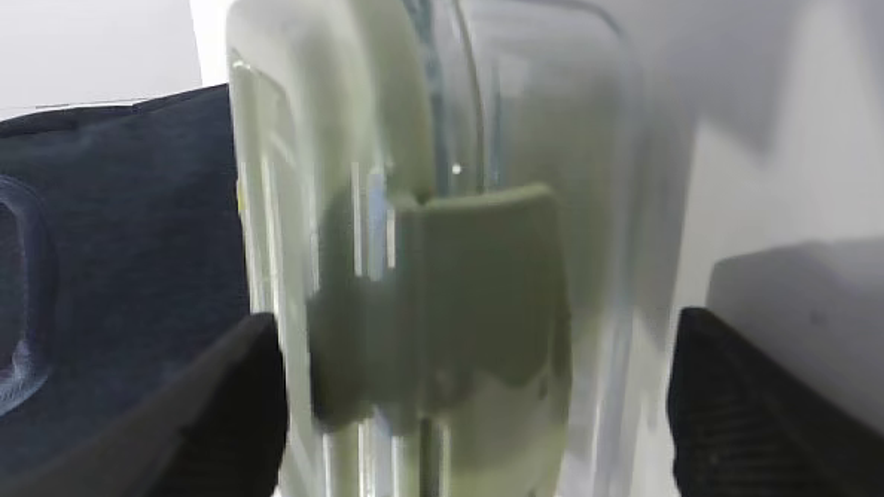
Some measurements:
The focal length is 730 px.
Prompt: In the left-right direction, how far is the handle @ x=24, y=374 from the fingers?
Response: Looks like 0.183 metres to the left.

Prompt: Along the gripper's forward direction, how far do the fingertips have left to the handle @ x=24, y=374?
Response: That'd be 0.154 metres.

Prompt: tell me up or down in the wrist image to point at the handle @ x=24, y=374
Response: The gripper should go down.

